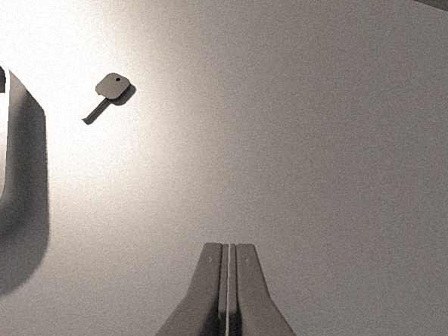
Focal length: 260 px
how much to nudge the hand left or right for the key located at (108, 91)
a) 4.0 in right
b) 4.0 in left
b) 4.0 in left

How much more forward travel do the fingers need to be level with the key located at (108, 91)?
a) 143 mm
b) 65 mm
a) 143 mm

